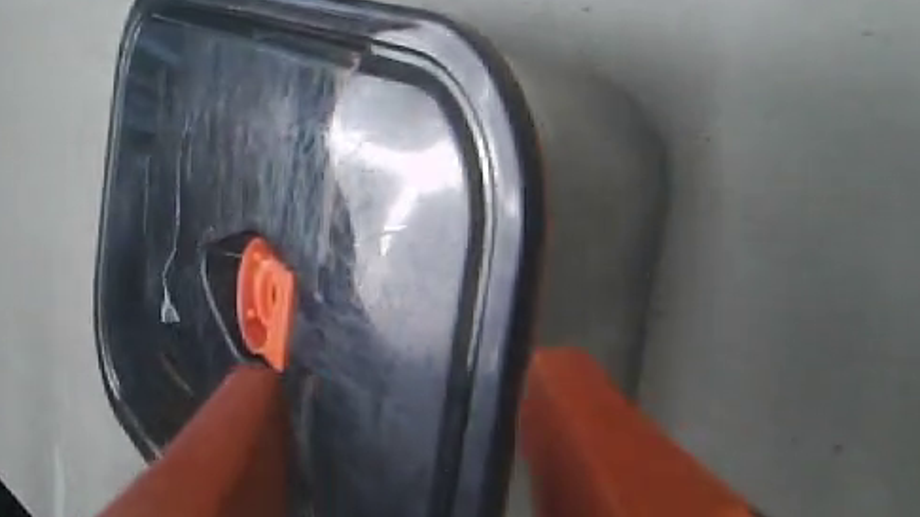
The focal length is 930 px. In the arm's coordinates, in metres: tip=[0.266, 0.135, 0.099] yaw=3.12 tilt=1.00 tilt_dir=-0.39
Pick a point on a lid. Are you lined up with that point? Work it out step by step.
Lid: at (296, 199)
Spot straight below the gripper: (901, 337)
Error right in the image ~ -0.112 m
Error up in the image ~ 0.022 m
Image right, in the arm's axes = (cos(yaw), sin(yaw)) = (cos(3.12), sin(3.12)) = (-1.000, 0.022)
Image up, in the arm's axes = (-sin(yaw), cos(yaw)) = (-0.022, -1.000)
Move = error right * image right + error up * image up = -0.112 * (-1.000, 0.022) + 0.022 * (-0.022, -1.000) = (0.112, -0.024) m
New position = tip + move = (0.266, 0.135) + (0.112, -0.024) = (0.378, 0.111) m
Length of the move = sqrt(0.112**2 + (-0.024)**2) = 0.115 m
Lined up (within 0.02 m)? 0.115 >= 0.02, so no
